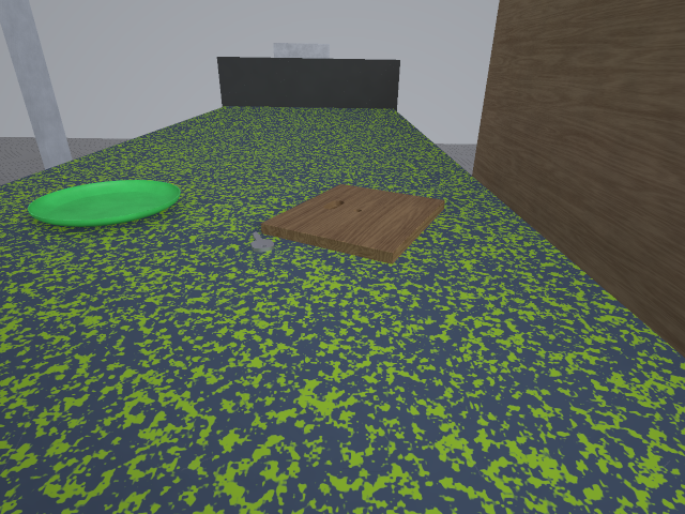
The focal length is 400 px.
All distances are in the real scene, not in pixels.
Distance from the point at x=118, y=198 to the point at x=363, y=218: 286 mm
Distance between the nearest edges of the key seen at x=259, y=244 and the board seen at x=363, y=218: 5 mm
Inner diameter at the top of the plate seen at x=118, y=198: 140 mm
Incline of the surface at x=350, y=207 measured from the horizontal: 1°
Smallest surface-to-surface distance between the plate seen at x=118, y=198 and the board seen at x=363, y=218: 111 mm
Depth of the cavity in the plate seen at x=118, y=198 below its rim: 11 mm
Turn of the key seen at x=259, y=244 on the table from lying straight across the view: 67°
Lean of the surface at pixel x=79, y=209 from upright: 90°
